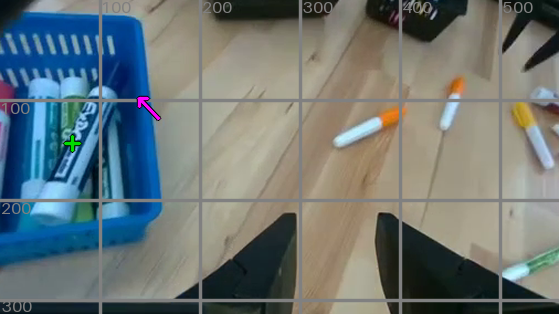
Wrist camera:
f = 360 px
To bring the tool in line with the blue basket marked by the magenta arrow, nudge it left.
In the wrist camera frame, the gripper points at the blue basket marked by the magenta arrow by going up.
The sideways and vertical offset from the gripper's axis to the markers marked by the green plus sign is fourteen centimetres to the left and zero centimetres up.
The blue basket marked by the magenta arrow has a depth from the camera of twenty-two centimetres.
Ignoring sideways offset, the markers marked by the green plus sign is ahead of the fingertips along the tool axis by ten centimetres.
